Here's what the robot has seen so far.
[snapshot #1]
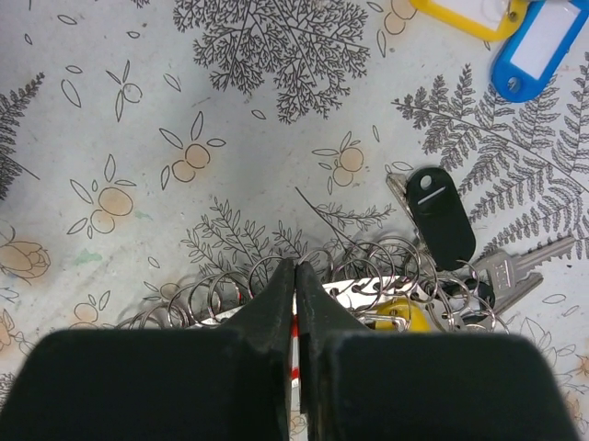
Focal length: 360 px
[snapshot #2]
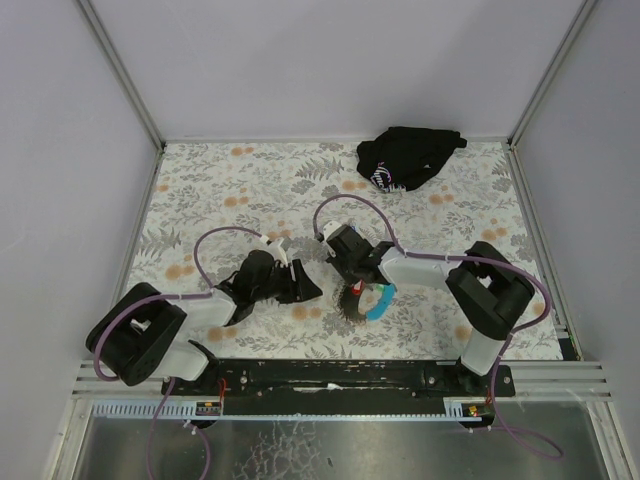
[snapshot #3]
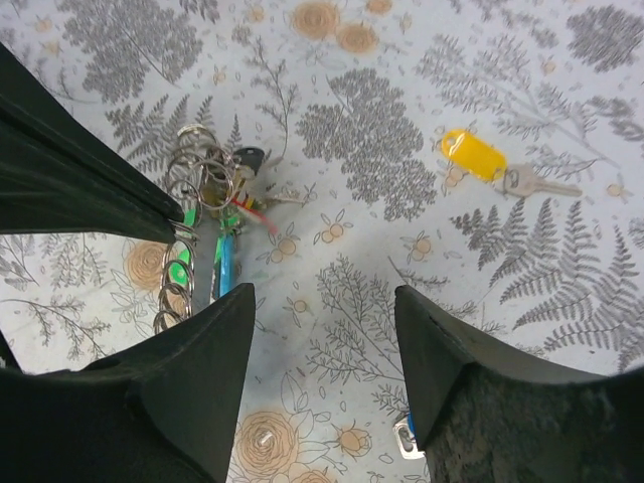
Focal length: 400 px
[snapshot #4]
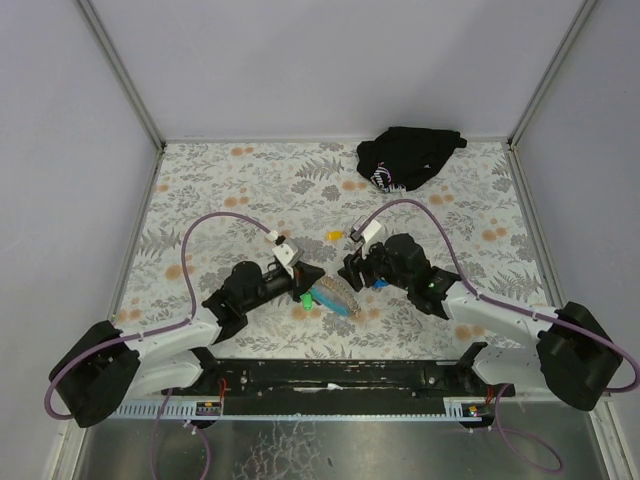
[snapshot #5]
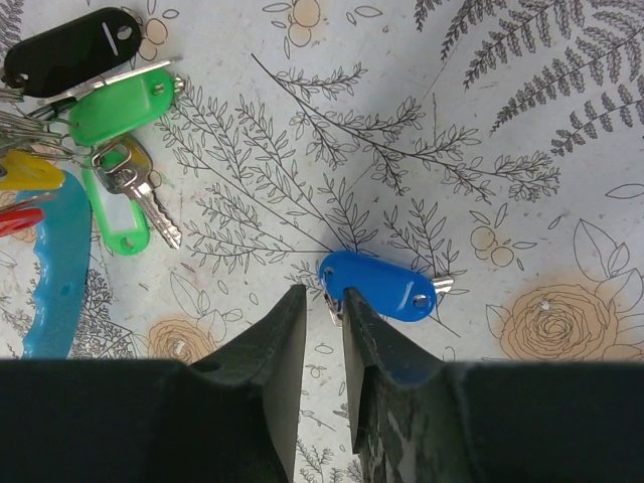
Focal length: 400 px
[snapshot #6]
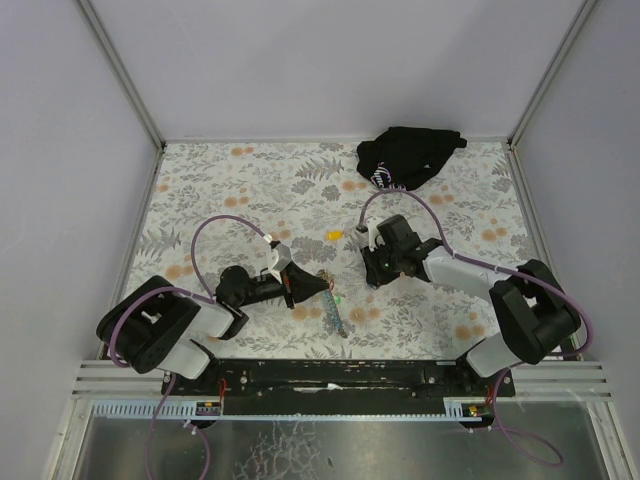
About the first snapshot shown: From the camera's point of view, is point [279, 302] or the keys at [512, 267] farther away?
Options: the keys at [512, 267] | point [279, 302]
the keys at [512, 267]
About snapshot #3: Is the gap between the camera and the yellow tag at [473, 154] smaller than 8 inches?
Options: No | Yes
No
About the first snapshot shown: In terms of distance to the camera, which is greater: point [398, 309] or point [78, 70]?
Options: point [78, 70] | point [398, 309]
point [398, 309]
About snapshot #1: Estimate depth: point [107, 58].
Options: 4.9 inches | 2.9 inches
4.9 inches
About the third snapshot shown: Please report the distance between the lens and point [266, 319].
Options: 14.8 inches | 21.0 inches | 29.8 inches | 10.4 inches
10.4 inches
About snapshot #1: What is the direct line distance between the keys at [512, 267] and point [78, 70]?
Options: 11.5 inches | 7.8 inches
7.8 inches
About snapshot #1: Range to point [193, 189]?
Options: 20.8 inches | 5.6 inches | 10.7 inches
5.6 inches
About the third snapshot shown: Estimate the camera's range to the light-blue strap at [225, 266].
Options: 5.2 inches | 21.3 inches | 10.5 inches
10.5 inches
